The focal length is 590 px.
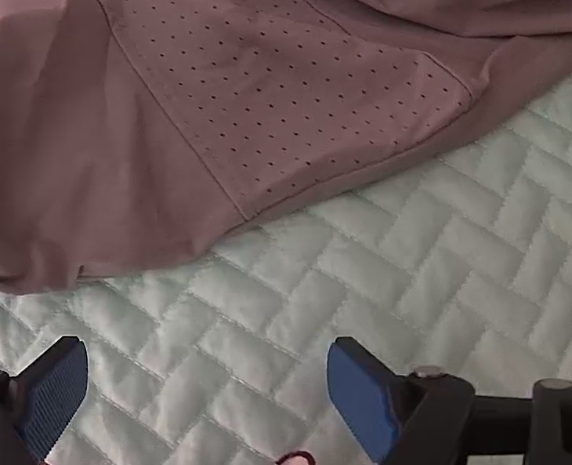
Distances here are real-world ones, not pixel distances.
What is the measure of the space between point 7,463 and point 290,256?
0.414 ft

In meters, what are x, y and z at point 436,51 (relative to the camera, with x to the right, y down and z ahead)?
(0.057, -0.065, 0.204)

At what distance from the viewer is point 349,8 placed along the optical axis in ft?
0.69

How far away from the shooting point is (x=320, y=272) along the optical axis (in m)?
0.18

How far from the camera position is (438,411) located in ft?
0.29

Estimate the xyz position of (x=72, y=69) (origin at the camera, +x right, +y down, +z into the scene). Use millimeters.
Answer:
(-73, -57, 188)

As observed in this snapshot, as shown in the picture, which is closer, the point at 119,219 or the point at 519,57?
the point at 119,219

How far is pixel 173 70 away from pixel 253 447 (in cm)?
12.9

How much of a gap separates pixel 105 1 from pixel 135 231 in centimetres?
9.4

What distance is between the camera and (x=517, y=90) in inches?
8.12

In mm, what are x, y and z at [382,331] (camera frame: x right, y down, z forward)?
(30, 30, 177)

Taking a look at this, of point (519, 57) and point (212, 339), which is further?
point (519, 57)

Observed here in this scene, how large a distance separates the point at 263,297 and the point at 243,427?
4.1cm

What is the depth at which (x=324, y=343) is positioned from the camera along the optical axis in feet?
0.57

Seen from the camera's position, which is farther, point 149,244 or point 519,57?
point 519,57

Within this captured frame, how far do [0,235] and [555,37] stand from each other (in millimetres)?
219

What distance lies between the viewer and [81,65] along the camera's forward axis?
0.19 metres

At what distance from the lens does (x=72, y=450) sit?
16.0cm

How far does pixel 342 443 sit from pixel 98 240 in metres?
0.10

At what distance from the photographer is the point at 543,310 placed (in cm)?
18.0

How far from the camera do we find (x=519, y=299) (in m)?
0.18
